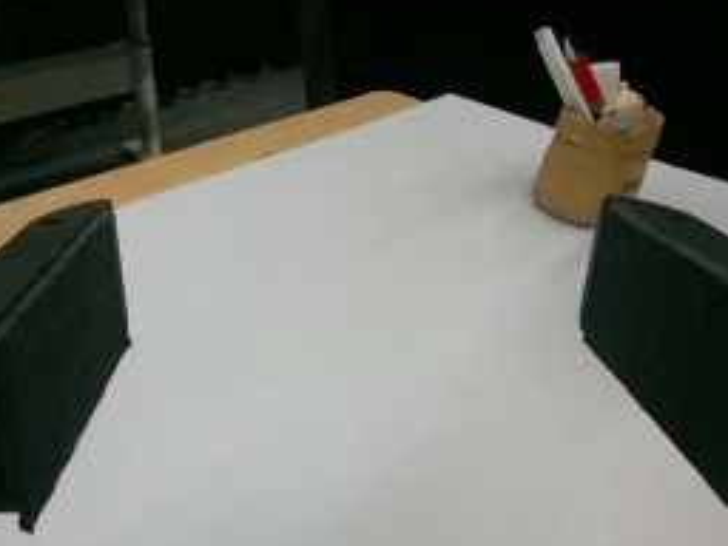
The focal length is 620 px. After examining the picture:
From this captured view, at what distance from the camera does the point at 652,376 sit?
0.335 feet

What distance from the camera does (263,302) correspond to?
375 millimetres

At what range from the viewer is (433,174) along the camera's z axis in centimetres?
54.4

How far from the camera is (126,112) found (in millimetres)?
2358

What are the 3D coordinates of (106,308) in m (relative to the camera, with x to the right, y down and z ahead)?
(-0.040, 0.006, 0.094)

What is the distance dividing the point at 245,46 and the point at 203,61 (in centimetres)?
23.1

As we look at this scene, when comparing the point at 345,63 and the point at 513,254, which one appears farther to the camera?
the point at 345,63

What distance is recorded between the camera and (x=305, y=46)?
5.432 ft

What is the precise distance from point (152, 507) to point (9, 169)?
203.4cm

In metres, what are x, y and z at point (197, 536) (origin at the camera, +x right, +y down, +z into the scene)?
(-0.067, 0.106, 0.246)

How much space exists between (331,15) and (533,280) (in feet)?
4.513

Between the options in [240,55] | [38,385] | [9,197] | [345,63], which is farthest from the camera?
[240,55]

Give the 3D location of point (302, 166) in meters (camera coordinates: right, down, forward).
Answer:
(-0.054, -0.094, 0.541)

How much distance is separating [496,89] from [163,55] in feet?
5.272

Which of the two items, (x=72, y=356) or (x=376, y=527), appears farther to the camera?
(x=376, y=527)

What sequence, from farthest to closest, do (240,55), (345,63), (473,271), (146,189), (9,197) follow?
(240,55) > (9,197) > (345,63) > (146,189) > (473,271)

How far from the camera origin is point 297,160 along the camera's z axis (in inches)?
21.56

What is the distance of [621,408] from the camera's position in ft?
1.077

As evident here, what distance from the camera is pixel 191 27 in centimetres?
240.3

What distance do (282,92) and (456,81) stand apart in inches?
57.96

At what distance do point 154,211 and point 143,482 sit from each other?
24.3 cm

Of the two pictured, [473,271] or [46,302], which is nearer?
[46,302]

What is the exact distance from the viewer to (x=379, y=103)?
0.735 meters
